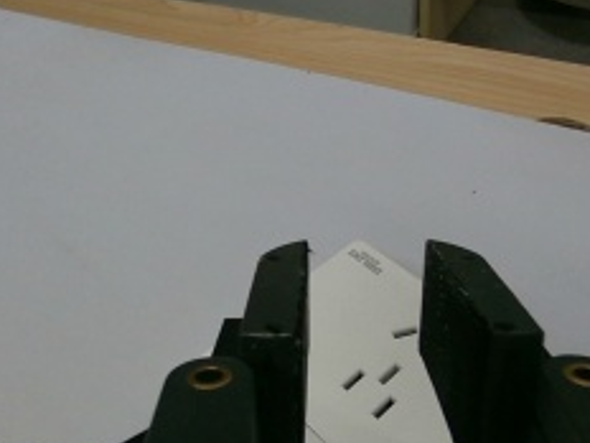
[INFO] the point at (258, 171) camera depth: 28.0 centimeters
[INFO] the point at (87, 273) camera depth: 24.6 centimeters
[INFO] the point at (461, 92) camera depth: 34.0 centimeters
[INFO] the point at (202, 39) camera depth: 43.4 centimeters
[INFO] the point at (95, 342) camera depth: 21.8 centimeters
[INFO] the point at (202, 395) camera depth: 6.7 centimeters
